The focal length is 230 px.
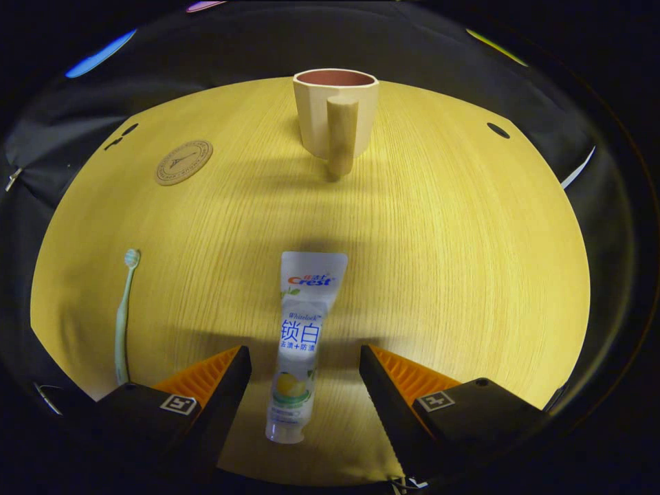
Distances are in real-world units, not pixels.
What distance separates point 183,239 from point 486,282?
311 mm

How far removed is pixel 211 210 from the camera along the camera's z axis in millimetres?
203

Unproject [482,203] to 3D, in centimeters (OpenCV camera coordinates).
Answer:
(18.9, -6.2, 22.1)

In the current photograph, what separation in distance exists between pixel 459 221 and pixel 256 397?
0.268 m

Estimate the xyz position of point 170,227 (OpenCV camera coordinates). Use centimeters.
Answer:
(-17.2, -2.7, 19.5)

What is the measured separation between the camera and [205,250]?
0.184 metres

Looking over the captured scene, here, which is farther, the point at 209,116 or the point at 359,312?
the point at 209,116

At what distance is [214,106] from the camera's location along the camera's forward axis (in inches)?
12.19

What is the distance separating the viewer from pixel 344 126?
5.09 inches

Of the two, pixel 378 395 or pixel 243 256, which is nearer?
pixel 378 395

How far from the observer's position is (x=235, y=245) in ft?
0.615

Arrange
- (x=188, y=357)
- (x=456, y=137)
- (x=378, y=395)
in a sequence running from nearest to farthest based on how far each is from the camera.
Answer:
(x=378, y=395)
(x=188, y=357)
(x=456, y=137)

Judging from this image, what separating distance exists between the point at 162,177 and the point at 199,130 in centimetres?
11.9

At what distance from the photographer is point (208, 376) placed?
8.7 cm

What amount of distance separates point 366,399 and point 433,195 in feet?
0.759

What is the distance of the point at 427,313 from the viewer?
6.61 inches

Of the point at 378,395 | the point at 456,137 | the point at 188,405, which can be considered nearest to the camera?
the point at 188,405

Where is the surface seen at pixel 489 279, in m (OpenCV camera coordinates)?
(0.166, 0.035, 0.182)

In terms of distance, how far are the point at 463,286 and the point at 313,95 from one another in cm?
22.9

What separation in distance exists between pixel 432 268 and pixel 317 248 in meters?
0.105

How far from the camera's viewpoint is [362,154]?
0.788 feet

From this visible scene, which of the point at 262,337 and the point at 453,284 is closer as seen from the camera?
the point at 262,337

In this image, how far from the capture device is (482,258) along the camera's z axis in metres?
0.191
